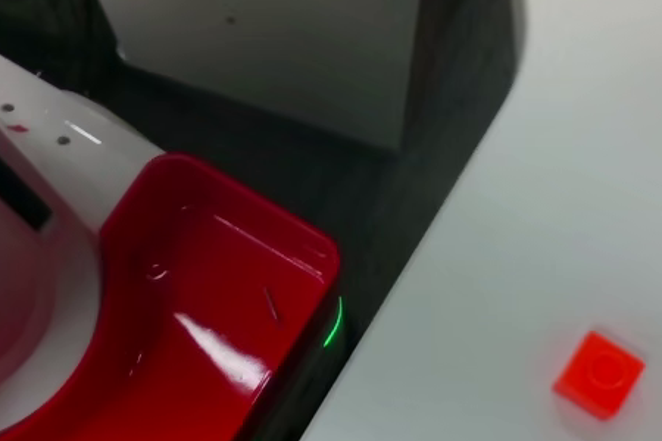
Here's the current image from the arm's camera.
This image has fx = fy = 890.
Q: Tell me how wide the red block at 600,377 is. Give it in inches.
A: About 0.6 in
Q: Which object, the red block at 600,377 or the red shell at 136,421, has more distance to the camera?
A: The red shell
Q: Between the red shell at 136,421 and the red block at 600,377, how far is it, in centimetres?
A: About 58.8 cm
